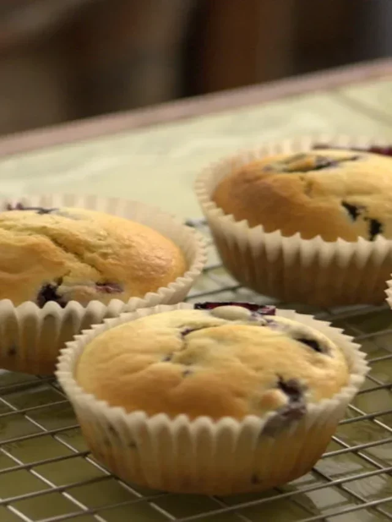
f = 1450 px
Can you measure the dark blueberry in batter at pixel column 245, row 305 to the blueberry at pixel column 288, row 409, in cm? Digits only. 4.6
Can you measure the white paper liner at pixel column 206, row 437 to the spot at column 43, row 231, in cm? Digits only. 10.2
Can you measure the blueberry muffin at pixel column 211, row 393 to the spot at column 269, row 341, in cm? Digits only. 2.6
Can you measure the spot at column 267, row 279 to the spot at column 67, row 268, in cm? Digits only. 7.2
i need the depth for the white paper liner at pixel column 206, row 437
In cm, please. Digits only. 32.5
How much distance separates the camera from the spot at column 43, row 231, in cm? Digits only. 40.3
